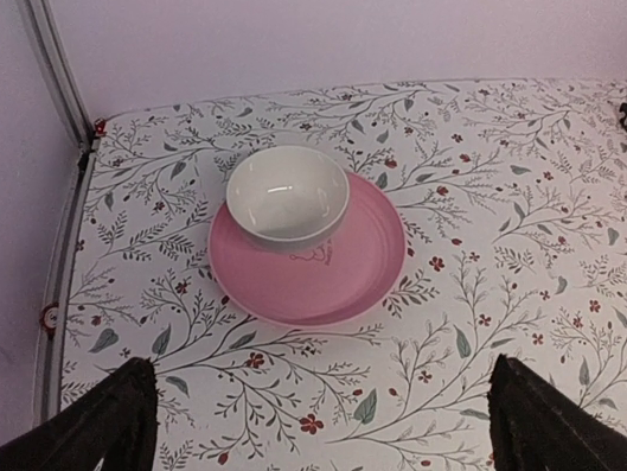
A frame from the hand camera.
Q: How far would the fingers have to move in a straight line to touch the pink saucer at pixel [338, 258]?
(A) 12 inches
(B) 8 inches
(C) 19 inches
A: A
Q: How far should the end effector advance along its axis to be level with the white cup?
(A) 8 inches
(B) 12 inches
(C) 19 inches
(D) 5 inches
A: B
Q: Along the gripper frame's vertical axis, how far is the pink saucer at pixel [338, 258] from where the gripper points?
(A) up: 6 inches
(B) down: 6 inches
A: B
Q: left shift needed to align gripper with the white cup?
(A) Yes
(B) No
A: A
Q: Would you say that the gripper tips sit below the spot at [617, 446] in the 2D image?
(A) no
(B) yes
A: A
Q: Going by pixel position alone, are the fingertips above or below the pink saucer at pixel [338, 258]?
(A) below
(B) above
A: A
